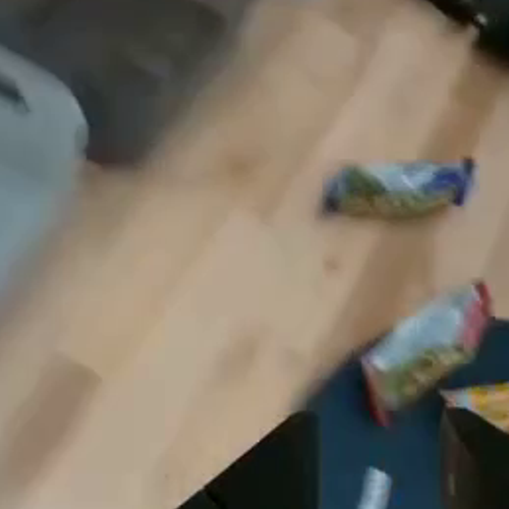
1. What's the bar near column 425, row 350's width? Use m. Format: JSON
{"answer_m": 0.047}
